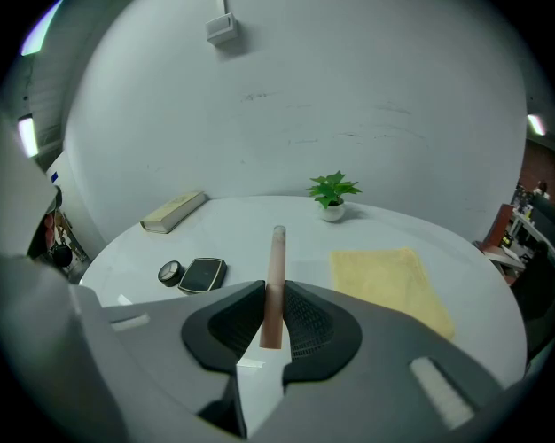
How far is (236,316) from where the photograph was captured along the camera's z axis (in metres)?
0.065

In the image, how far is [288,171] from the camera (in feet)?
1.347

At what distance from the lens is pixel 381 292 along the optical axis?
5.06 inches

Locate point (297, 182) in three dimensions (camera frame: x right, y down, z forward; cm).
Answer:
(6.6, -12.7, 42.6)

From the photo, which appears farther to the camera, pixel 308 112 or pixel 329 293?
pixel 308 112

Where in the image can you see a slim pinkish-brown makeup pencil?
(274, 281)

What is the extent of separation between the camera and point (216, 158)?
0.414 m

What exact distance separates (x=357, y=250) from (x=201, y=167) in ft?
1.776

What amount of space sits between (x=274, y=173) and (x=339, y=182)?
8.94 inches

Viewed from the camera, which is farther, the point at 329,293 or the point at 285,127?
the point at 285,127

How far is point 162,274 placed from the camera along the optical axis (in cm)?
19.0

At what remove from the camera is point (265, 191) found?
46.0 centimetres

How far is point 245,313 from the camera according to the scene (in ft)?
0.241

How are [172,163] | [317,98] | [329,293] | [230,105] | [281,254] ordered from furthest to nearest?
[172,163] → [230,105] → [317,98] → [281,254] → [329,293]

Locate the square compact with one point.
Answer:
(202, 273)

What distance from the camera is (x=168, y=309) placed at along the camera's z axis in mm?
48

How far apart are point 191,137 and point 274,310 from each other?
55.5 centimetres

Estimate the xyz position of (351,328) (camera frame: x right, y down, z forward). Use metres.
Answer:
(0.032, 0.047, 0.045)

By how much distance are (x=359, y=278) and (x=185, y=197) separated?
576 mm
